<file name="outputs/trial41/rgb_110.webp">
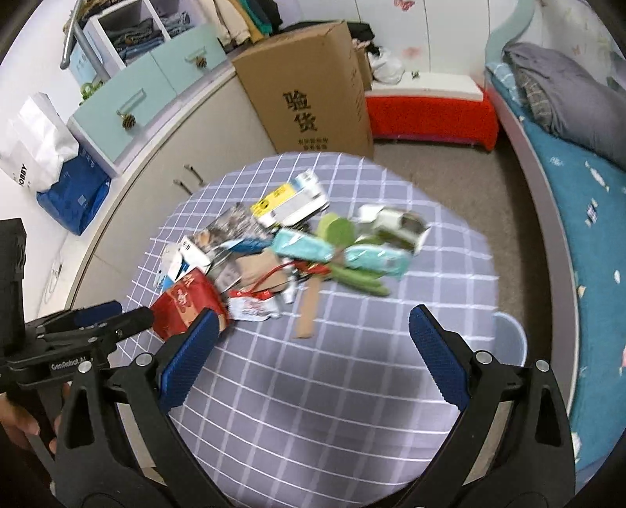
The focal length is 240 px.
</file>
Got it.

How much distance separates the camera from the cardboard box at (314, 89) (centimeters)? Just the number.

82.8

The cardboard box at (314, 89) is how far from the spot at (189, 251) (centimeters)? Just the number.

83.1

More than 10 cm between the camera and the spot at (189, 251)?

Yes.

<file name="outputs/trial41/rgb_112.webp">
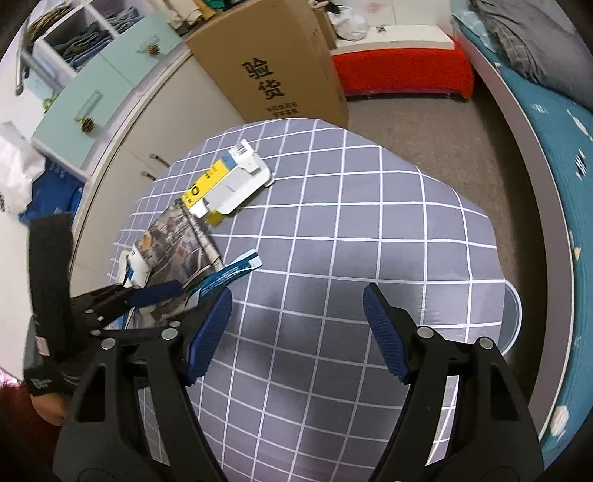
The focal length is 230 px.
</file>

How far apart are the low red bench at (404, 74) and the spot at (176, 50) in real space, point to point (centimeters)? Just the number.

112.9

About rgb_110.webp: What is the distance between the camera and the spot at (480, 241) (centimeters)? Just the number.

24.7

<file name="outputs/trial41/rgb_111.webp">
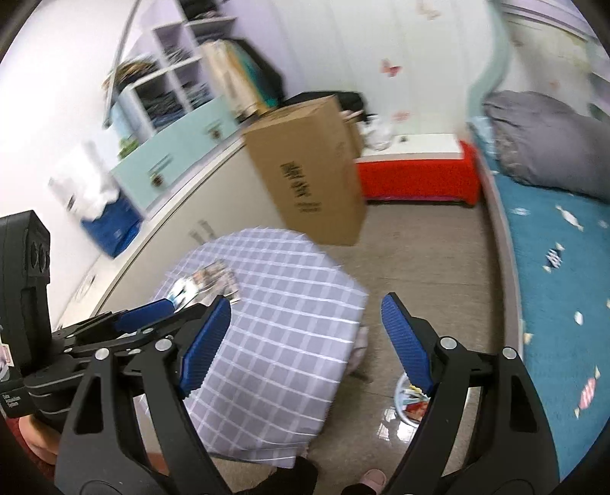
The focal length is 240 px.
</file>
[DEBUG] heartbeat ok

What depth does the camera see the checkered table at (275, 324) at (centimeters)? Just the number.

40.2

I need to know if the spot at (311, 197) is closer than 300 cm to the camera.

Yes.

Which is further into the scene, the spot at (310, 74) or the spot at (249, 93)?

spot at (310, 74)

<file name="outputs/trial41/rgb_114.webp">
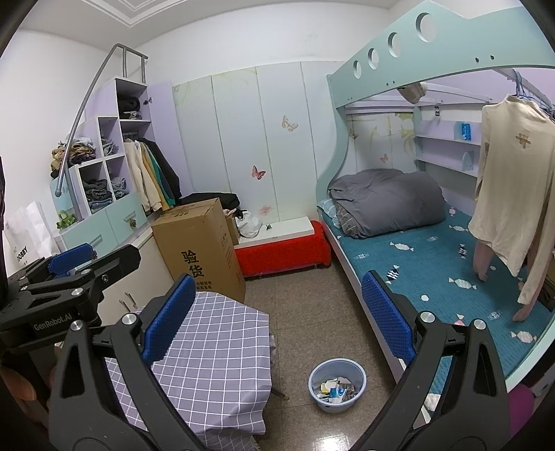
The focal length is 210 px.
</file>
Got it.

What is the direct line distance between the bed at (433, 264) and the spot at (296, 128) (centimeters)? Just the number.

149.3

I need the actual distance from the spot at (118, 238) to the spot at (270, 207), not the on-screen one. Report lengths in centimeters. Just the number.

134.1

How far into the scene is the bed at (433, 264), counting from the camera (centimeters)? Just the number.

95.5

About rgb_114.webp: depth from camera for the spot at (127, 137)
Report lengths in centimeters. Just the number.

140.2

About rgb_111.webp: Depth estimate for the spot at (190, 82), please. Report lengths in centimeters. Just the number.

105.0

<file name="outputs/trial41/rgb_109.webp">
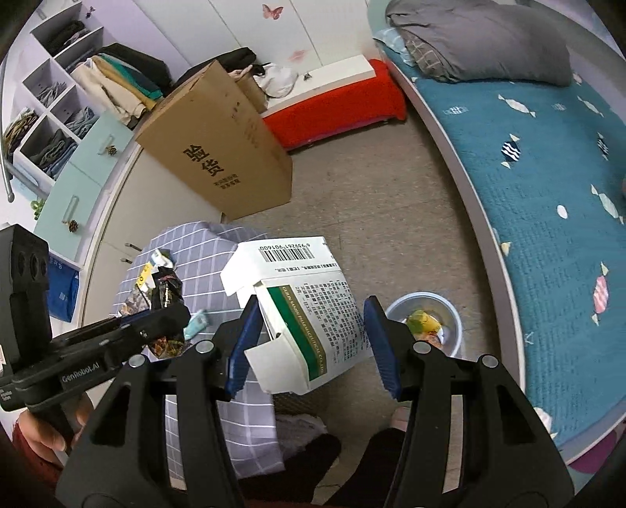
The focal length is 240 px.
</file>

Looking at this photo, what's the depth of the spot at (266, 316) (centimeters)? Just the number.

9.3

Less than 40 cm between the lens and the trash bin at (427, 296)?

No.

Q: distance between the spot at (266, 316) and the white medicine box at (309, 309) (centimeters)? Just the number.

2.0

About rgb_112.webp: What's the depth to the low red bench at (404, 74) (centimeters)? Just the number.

90.9

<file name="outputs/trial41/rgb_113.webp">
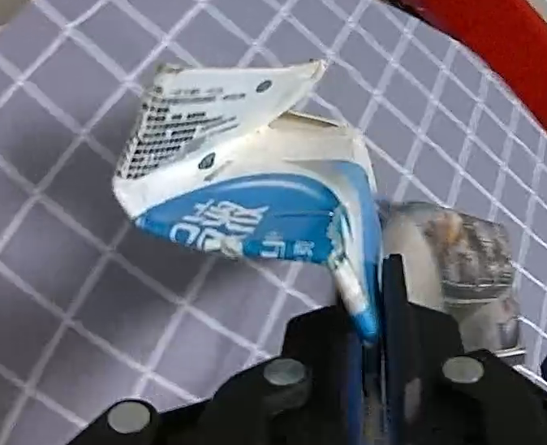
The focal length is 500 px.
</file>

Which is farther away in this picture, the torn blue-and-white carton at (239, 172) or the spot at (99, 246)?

spot at (99, 246)

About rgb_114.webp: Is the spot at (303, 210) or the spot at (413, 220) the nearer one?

spot at (413, 220)

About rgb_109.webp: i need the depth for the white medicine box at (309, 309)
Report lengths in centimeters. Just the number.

10.3

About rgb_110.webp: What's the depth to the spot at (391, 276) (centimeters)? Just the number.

25.5

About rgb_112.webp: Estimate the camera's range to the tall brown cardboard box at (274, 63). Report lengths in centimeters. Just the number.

71.3

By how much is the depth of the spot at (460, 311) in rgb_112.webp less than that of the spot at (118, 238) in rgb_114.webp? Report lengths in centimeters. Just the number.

89.5

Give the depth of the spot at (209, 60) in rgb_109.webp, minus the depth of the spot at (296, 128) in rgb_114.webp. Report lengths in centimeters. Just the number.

-70.6

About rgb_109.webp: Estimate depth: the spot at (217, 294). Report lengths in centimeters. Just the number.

34.9

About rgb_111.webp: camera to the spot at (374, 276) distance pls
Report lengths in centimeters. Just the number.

121.9

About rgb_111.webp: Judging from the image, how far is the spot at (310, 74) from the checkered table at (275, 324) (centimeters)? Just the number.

161.3

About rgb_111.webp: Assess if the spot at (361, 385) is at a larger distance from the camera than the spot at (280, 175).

No.

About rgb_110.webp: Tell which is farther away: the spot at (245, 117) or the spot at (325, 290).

spot at (245, 117)

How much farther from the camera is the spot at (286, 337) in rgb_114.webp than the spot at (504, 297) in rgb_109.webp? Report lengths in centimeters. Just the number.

78.3

